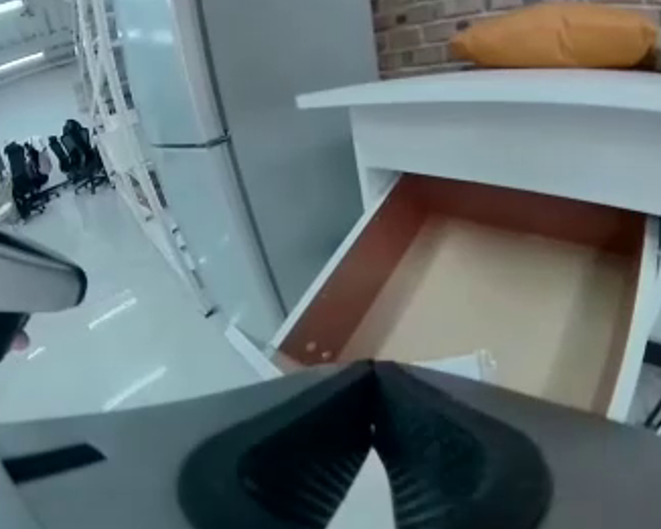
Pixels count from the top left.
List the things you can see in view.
Gripper, open drawer, white furniture, orange cushion, refrigerator, brick wall, office chairs
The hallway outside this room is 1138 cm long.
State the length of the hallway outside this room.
The hallway outside this room is 1138 cm long.
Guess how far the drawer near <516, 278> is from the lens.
32.2 centimetres
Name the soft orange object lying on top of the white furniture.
A cushion or pillow
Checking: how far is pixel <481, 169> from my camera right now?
23.5 centimetres
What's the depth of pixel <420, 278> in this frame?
38.8 centimetres
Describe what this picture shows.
A gripper is in front of an open drawer in a white piece of furniture, with a refrigerator beside it and office chairs in the background.
